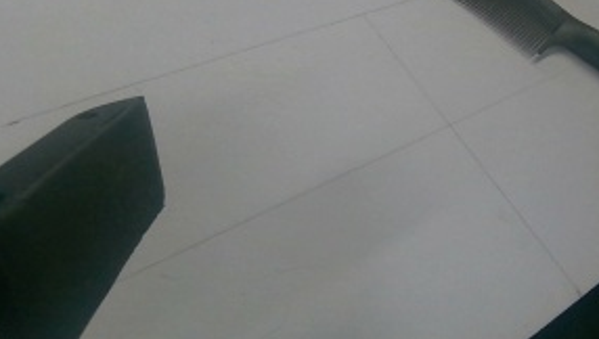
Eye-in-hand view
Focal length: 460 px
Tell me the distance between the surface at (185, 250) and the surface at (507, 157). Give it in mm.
172
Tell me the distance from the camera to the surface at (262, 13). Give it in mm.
276
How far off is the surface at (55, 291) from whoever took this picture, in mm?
68
